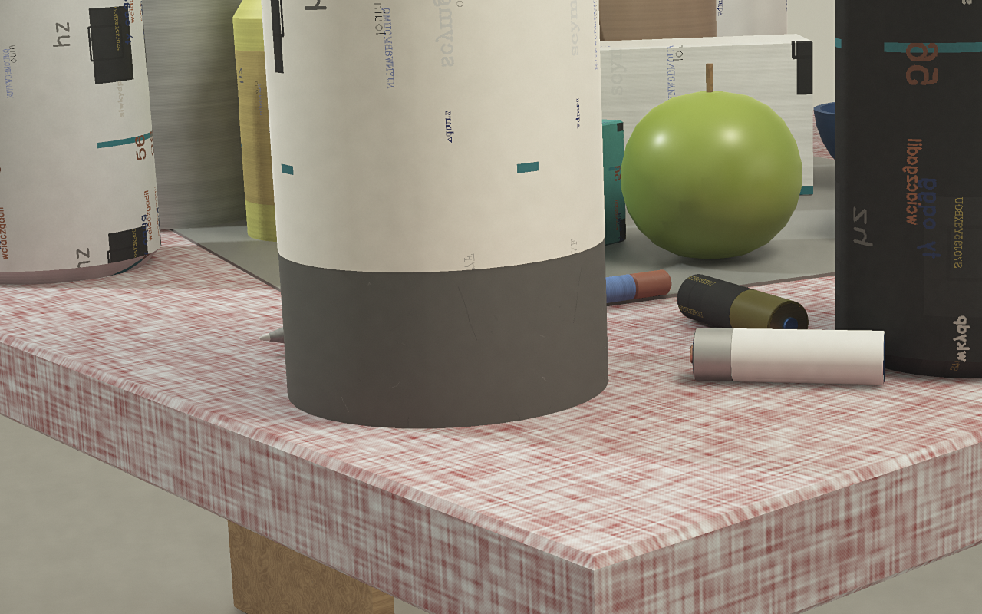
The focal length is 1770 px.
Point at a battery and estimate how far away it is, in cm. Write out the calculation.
Position in the image: (789, 355)
Edge pixels: (689, 354), (884, 357)
Apparent span = sqrt((884 - 689)**2 + (357 - 354)**2) = 195 px
Physical span ~ 5.1 cm
Distance = focal length * physical span / apparent span = 1770 * 5.1 / 195 = 46.3 cm
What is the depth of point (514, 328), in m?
0.444
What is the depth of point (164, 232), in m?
0.762
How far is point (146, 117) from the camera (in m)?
0.673
